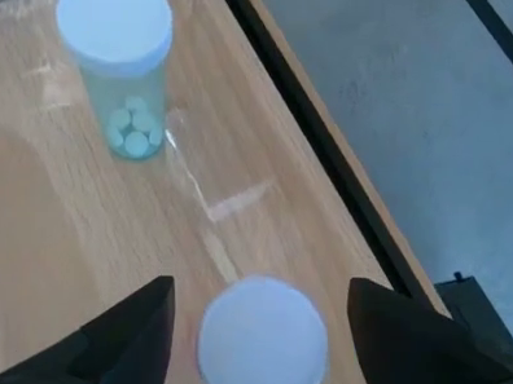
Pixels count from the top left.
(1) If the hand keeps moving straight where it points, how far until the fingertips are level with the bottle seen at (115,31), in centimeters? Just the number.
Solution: 1.0
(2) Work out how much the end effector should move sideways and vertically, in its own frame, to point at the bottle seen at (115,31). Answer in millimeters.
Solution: left by 35, then up by 64
